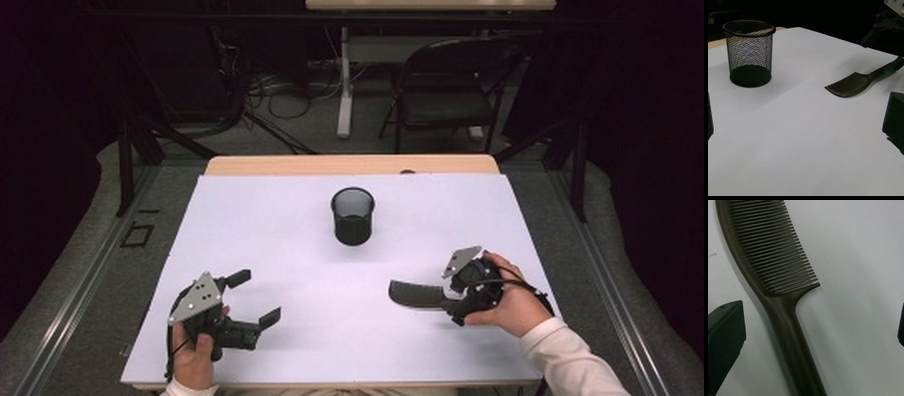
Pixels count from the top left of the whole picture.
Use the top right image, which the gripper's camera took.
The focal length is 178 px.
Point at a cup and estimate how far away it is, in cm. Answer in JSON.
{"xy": [749, 52], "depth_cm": 29.0}
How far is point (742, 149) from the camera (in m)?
0.220
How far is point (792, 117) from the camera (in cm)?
27.6
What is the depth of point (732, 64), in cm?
31.2
